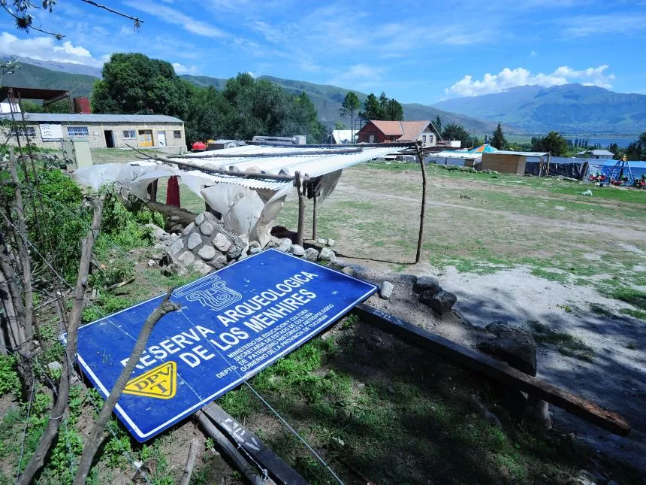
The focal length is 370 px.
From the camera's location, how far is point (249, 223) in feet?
25.9

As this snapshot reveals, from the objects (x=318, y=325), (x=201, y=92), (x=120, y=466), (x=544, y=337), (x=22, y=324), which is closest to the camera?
(x=120, y=466)

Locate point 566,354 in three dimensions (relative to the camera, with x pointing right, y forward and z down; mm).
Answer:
(3500, 5330, 1609)

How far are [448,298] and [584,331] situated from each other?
8.03ft

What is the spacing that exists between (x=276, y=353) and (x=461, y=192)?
17.6 metres

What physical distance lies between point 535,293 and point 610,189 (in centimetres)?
2158

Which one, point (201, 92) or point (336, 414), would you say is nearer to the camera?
point (336, 414)

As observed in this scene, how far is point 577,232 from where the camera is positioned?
489 inches

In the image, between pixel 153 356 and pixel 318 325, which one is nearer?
pixel 153 356

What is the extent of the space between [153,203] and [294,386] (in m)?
7.36

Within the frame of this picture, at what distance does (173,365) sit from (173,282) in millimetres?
2463

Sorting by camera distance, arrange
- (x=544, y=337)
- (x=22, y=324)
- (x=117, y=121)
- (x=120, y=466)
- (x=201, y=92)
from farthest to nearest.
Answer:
(x=201, y=92)
(x=117, y=121)
(x=544, y=337)
(x=22, y=324)
(x=120, y=466)

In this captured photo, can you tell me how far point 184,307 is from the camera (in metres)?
4.85

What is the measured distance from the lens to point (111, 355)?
12.8ft

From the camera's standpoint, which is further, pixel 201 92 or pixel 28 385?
pixel 201 92

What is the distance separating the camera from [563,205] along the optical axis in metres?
17.0

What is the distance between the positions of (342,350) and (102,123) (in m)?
35.4

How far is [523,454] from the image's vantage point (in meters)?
3.46

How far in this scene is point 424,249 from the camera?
992 cm

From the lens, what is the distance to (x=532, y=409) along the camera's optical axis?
12.9 feet

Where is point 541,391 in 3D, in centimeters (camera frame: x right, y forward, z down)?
(214, 362, 145)

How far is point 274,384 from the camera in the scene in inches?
156

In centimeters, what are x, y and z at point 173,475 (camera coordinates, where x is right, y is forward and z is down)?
(-119, 290, 185)
